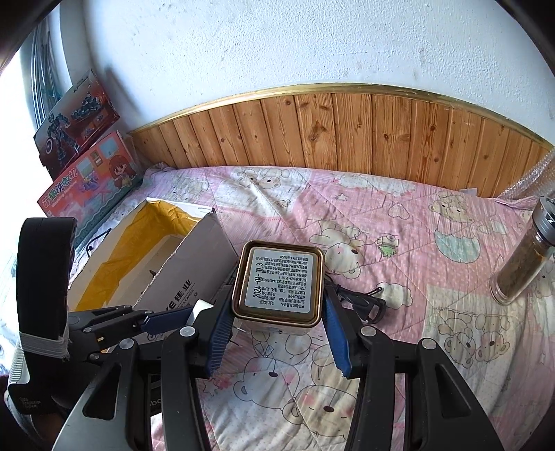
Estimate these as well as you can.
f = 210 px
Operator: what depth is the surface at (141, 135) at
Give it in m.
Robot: approximately 0.72 m
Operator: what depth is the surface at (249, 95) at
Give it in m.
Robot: approximately 0.47 m
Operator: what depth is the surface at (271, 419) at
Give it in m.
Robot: approximately 0.19 m
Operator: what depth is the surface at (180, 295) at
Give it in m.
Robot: approximately 0.27 m
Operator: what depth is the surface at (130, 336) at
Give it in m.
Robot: approximately 0.13 m
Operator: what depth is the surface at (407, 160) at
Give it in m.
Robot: approximately 0.43 m
